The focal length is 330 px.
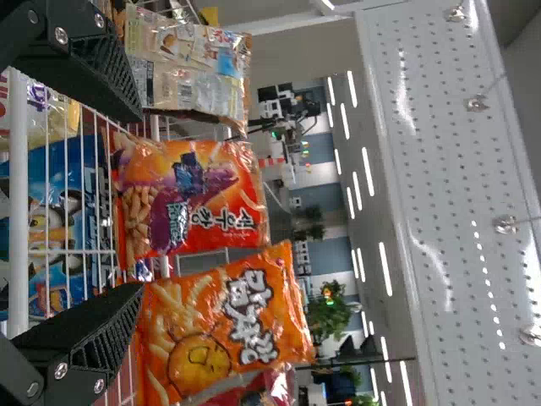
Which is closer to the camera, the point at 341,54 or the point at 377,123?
the point at 377,123

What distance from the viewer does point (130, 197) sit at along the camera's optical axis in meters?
0.395

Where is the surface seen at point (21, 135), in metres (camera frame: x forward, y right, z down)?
(0.269, -0.206, -0.053)

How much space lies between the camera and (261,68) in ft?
7.251

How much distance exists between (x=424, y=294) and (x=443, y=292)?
0.024 meters

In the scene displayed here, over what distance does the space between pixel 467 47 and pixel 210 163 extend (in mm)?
409

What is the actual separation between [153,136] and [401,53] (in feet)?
1.322

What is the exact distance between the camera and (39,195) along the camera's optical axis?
43.0 cm

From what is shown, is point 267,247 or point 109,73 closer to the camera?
point 109,73

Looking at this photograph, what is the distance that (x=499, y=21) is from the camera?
6.264ft

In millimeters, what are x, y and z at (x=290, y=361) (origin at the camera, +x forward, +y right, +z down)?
(446, 22, 217)

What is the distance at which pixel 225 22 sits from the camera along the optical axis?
189.4 centimetres

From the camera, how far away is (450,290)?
0.437 m

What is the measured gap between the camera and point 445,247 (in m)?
0.446

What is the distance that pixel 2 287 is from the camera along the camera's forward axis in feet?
1.330

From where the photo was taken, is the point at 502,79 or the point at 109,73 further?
the point at 502,79

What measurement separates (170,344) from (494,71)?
56.8 centimetres

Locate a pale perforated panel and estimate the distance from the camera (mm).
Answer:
(456, 194), 457 mm
